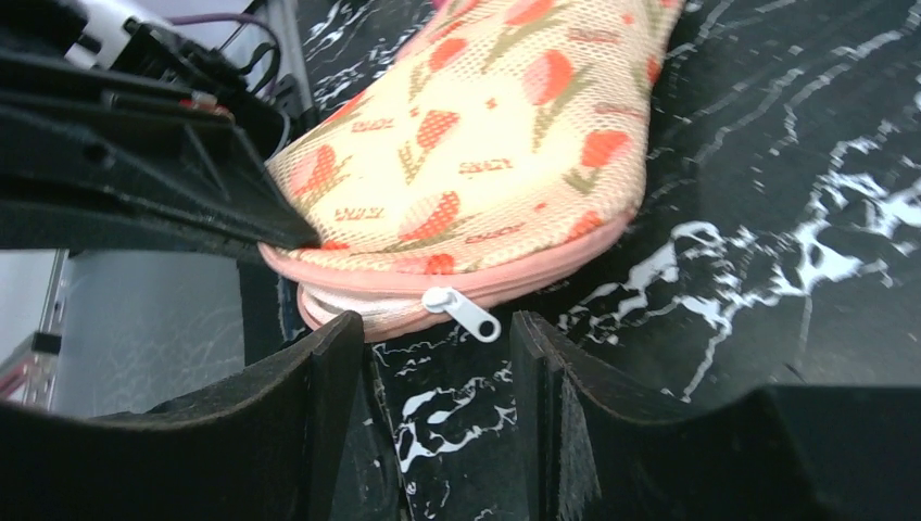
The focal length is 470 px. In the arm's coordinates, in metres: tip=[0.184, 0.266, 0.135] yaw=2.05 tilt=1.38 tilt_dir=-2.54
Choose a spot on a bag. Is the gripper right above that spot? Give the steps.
Bag: at (465, 181)
Going straight down, the gripper lands at: (435, 319)
Offset right in the picture: about 0.003 m
Offset up in the picture: about 0.064 m
Picture right, in the arm's axes = (cos(yaw), sin(yaw)) = (cos(2.05), sin(2.05)) = (-0.461, 0.887)
Picture up, in the arm's axes = (-sin(yaw), cos(yaw)) = (-0.887, -0.461)
Move = offset right * picture right + offset up * picture up = 0.003 * (-0.461, 0.887) + 0.064 * (-0.887, -0.461) = (-0.058, -0.027) m
New position = tip + move = (0.184, 0.266) + (-0.058, -0.027) = (0.126, 0.239) m
Distance to move = sqrt((-0.058)^2 + (-0.027)^2) = 0.064 m
Lined up (within 0.02 m)? 0.064 >= 0.02, so no
